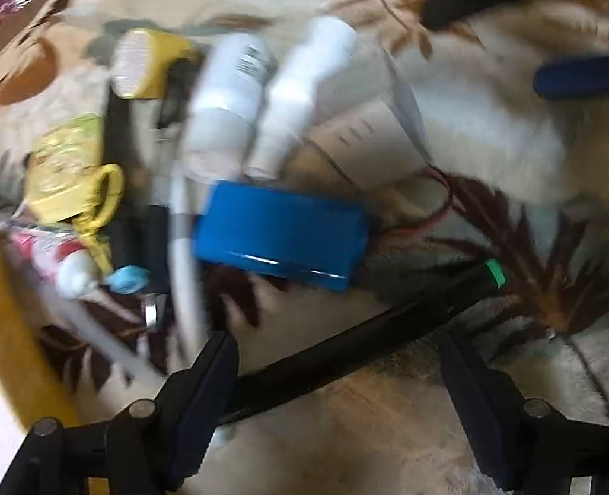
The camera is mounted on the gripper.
### I'd like to know the distance between the surface at <306, 389> and the surface at <116, 95>. (Unit: cm)
Approx. 17.2 centimetres.

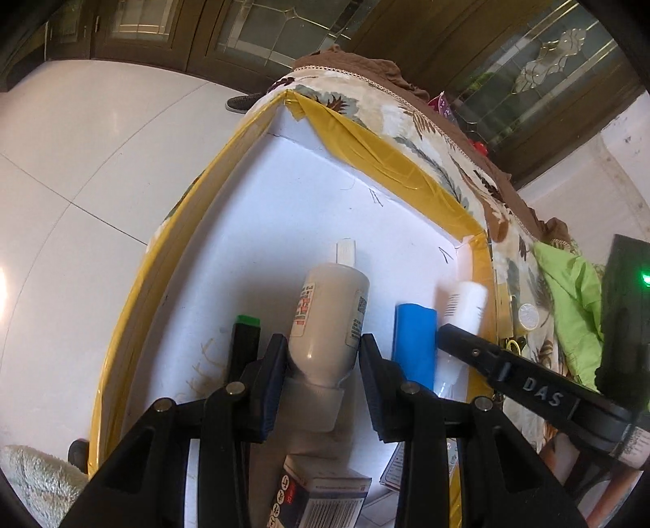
### I'd like to know the distance between the surface at <503, 284> and the surface at <341, 82>. (Unit: cm)
Approx. 36.6 centimetres.

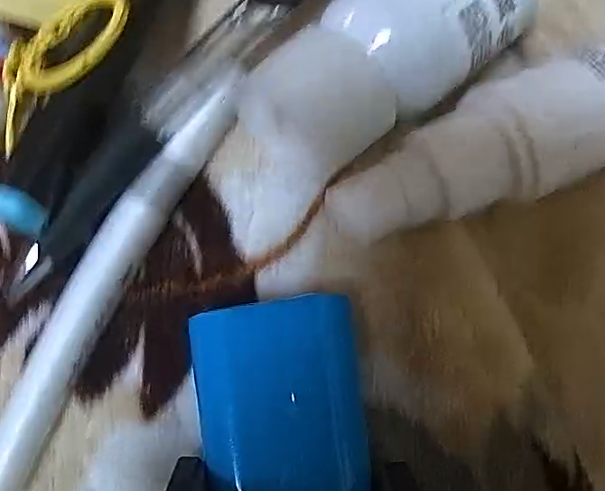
### I'd like to know the distance between the surface at <602, 247> and the surface at <277, 82>. (Unit: cm)
Approx. 8.8 centimetres.

